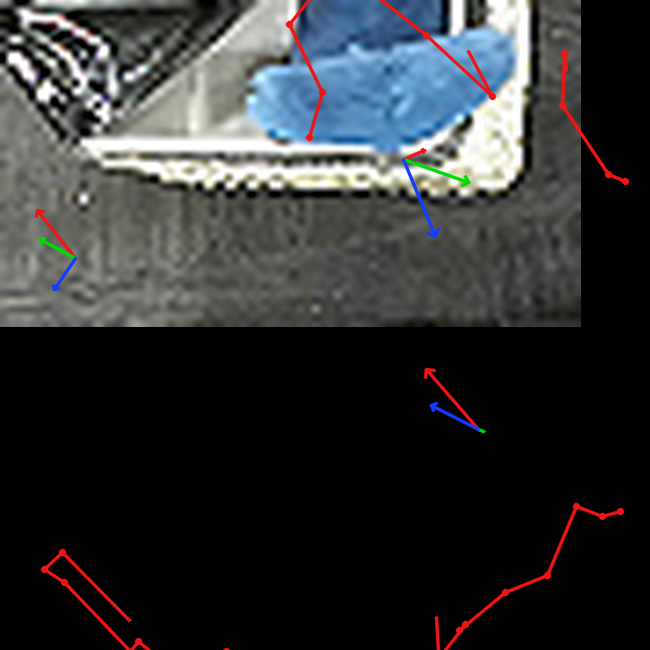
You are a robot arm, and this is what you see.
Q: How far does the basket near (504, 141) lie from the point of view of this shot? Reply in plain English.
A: From where the picture was taken, the basket near (504, 141) is about 49.0 centimeters away.
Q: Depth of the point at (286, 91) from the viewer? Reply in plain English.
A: The picture puts the point at (286, 91) at a depth of 34.3 centimeters.
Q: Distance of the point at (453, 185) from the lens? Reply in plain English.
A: The point at (453, 185) sits 52.2 centimeters from the camera.
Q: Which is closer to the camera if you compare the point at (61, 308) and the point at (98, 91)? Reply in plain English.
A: For the point at (61, 308) versus the point at (98, 91), closer to the camera is the point at (98, 91).
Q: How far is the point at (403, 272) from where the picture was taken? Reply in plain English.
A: Relative to the camera, the point at (403, 272) sits at a depth of 59.0 centimeters.
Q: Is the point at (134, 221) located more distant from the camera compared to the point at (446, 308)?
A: yes
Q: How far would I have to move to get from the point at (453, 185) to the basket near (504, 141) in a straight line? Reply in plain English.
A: As the crow flies, the point at (453, 185) to the basket near (504, 141) is 5.9 centimeters.
